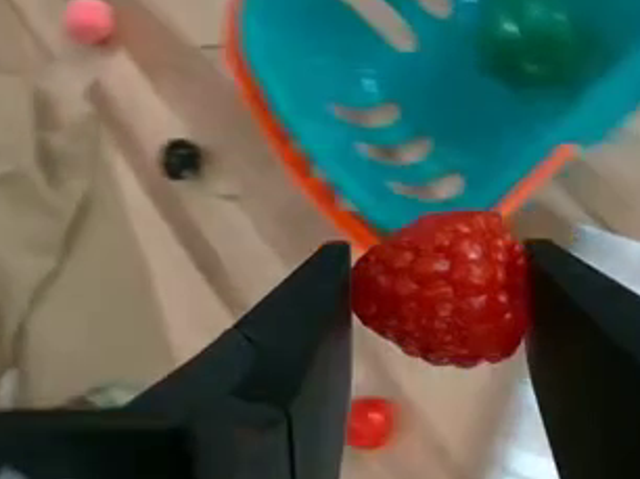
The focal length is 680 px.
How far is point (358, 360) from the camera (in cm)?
34.3
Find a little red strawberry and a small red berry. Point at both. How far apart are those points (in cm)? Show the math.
Little red strawberry: at (440, 279), depth ≈ 9.6 cm
Small red berry: at (371, 411), depth ≈ 31.7 cm
Gap in the image plane ≈ 10.3 cm
Depth gap = 31.7 − 9.6 = 22.1 cm
Total distance = √(gap in the image plane² + depth gap²) = √(10.3² + 22.1²) = 24.4 cm
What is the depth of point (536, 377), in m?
0.10
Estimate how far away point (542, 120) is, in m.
0.33
